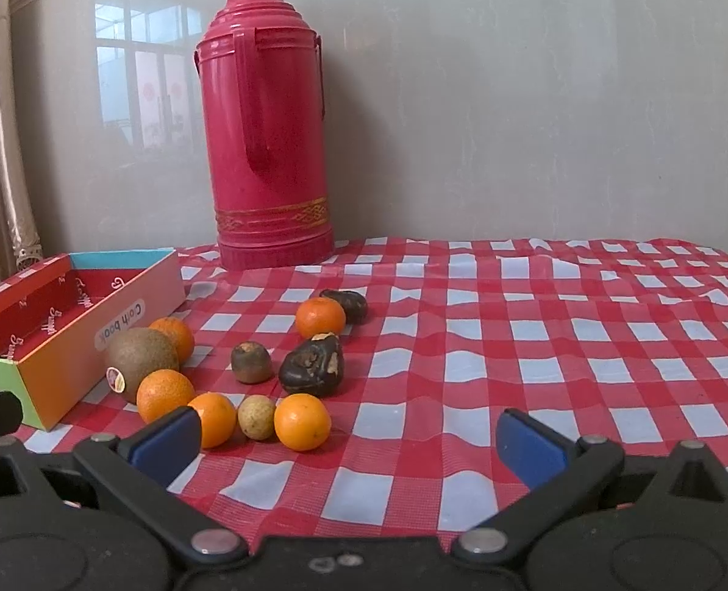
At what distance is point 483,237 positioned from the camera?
626 mm

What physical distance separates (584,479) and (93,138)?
84.3 cm

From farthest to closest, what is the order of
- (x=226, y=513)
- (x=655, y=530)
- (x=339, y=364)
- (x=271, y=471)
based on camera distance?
(x=339, y=364) → (x=271, y=471) → (x=226, y=513) → (x=655, y=530)

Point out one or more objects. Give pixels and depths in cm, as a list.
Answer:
- big brown kiwi (142, 364): 28.0 cm
- small kiwi (252, 362): 31.0 cm
- dark wrinkled fruit (313, 365): 29.4 cm
- tall red thermos (269, 129): 46.2 cm
- empty colourful cardboard box (52, 373): 26.5 cm
- small tan fruit (256, 417): 24.9 cm

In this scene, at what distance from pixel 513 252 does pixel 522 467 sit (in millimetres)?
471

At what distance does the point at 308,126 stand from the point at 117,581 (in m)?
0.51

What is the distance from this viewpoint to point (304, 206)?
0.52m

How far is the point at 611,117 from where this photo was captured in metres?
0.53

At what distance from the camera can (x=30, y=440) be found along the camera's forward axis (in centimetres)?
24.5

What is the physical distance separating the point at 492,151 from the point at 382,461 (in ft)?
1.56

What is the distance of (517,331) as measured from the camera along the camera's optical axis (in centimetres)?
36.3

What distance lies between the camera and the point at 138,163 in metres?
0.67

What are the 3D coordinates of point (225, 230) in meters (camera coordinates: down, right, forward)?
(-0.080, -0.167, 0.530)

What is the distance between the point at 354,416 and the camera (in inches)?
10.93

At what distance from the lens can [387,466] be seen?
0.765 ft

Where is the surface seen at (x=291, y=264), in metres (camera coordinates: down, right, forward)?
(-0.036, -0.085, 0.529)

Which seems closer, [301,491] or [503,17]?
[301,491]

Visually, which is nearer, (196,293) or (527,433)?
(527,433)
